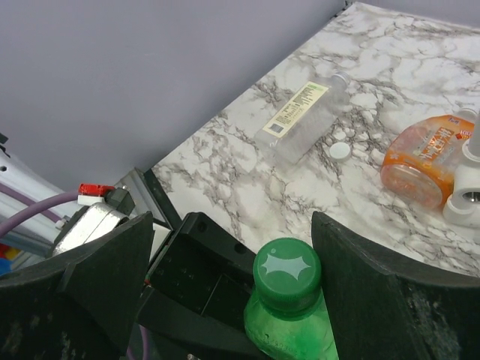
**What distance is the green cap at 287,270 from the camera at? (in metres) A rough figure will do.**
roughly 0.12 metres

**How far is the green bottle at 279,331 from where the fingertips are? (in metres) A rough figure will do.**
roughly 0.07 metres

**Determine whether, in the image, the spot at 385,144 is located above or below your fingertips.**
above

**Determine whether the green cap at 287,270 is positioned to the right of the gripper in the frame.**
yes

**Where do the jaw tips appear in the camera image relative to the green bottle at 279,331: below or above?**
above

